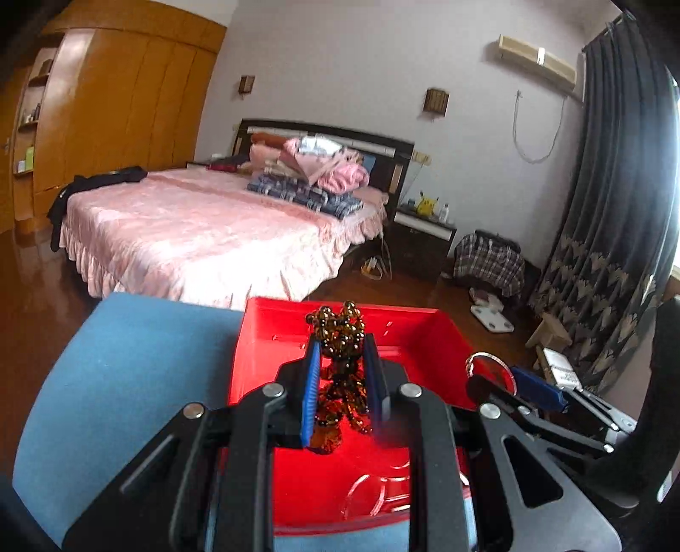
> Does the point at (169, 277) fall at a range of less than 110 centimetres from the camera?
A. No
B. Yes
B
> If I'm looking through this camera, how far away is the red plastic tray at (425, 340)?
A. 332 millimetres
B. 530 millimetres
A
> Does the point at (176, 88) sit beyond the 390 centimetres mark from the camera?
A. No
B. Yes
A
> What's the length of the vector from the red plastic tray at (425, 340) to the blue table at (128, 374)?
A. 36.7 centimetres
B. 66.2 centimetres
A
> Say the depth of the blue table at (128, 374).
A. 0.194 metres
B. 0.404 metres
A
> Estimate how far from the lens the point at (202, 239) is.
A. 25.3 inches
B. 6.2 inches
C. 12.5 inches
A
